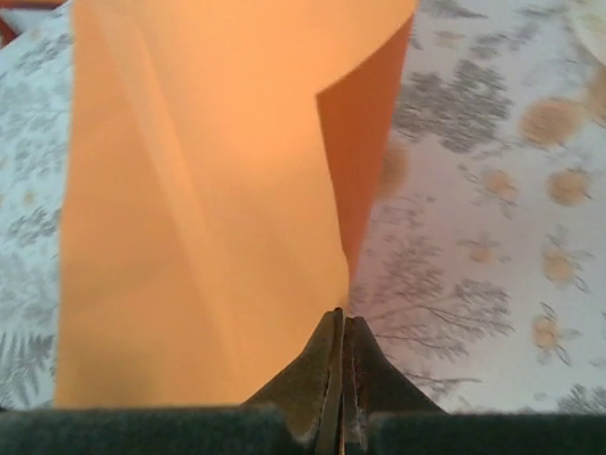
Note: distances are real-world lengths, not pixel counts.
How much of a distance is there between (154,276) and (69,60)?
291 millimetres

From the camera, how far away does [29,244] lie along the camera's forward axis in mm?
540

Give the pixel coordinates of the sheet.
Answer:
(192, 184)

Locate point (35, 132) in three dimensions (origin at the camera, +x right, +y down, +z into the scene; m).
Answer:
(-0.281, -0.099, 0.585)

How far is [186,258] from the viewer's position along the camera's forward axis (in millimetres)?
406

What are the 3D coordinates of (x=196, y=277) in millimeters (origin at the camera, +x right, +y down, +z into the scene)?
(-79, 38, 397)

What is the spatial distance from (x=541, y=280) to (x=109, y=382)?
13.14 inches

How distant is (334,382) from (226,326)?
0.928ft

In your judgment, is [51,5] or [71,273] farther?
[51,5]

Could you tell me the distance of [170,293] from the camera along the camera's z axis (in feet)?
1.342

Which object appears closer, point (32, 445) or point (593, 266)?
point (32, 445)

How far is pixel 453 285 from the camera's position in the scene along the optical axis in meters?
0.288

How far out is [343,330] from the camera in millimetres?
129

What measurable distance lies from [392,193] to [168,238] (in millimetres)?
191

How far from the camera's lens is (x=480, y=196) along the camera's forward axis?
0.291 m

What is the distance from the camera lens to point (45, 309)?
501 mm

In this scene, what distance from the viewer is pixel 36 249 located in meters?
0.532

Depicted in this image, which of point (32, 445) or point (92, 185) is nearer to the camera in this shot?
point (32, 445)
